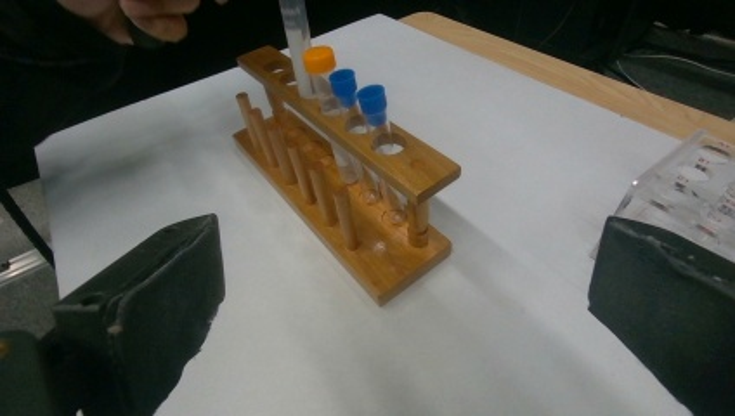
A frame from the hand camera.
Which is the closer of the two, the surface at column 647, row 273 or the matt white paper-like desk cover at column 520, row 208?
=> the surface at column 647, row 273
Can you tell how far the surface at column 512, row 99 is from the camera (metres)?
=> 0.411 m
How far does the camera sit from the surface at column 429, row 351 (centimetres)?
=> 23.2 cm
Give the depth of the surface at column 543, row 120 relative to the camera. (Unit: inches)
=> 15.0 in
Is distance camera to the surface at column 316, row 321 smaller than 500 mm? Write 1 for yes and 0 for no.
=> 1
